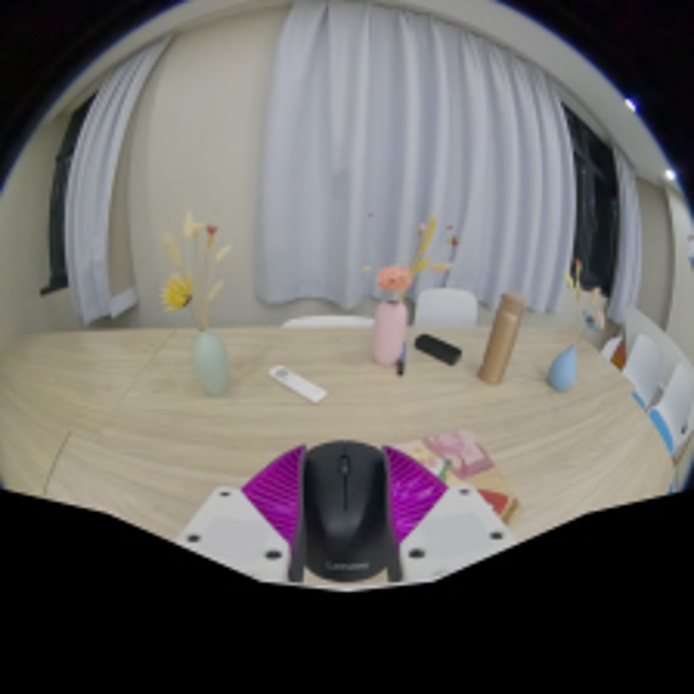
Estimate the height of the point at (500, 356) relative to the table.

Its height is 0.08 m.

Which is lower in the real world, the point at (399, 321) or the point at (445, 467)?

It's the point at (445, 467).

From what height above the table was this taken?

The camera is at 0.34 m.

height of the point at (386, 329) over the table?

It's 0.10 m up.

